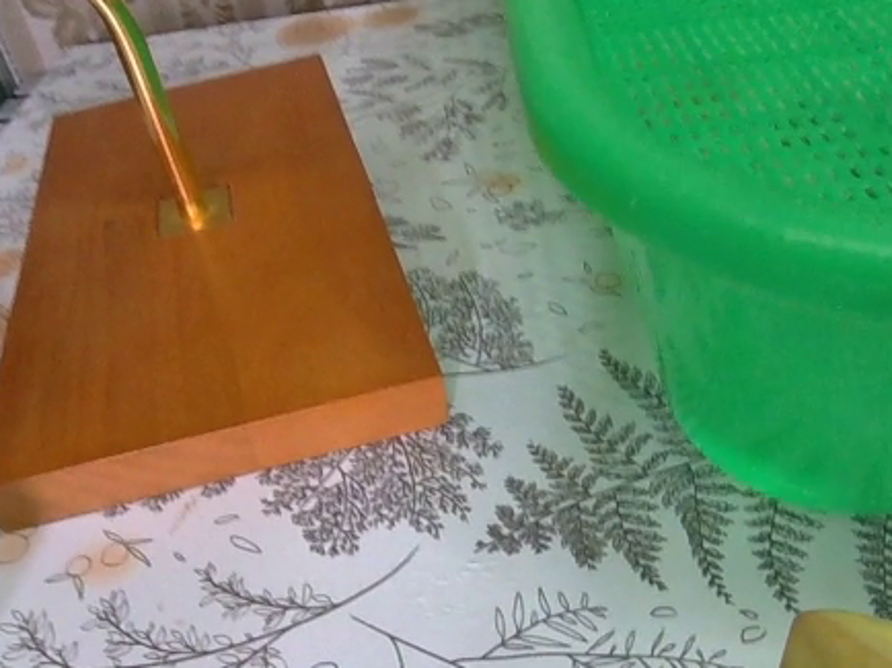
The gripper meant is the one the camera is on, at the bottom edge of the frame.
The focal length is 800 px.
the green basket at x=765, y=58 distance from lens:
12.3 inches
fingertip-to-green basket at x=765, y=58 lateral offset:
Right by 6.1 inches
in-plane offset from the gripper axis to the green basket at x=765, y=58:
Right by 6.1 inches and up by 1.8 inches
